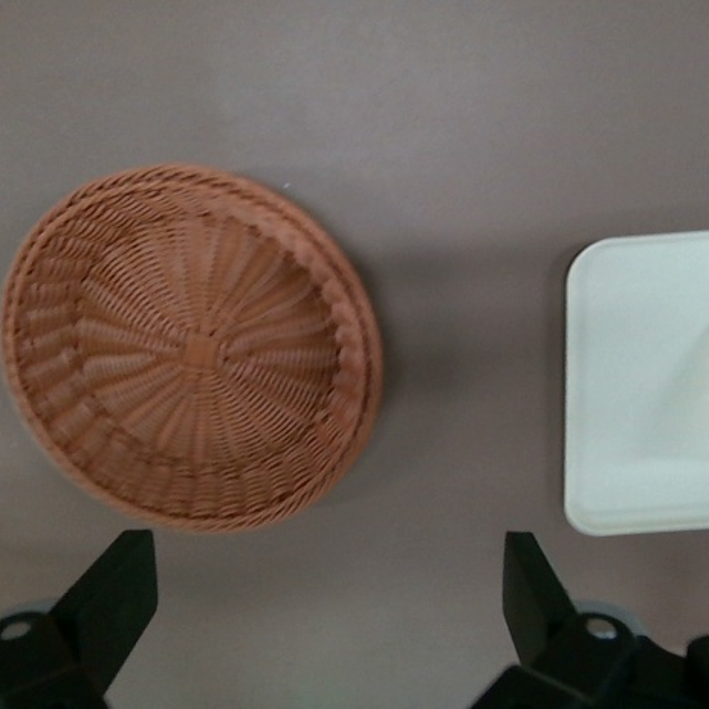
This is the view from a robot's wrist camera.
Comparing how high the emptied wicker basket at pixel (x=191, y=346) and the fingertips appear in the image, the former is higher.
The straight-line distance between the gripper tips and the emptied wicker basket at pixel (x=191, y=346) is 356 millimeters.
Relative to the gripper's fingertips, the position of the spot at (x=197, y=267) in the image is higher.
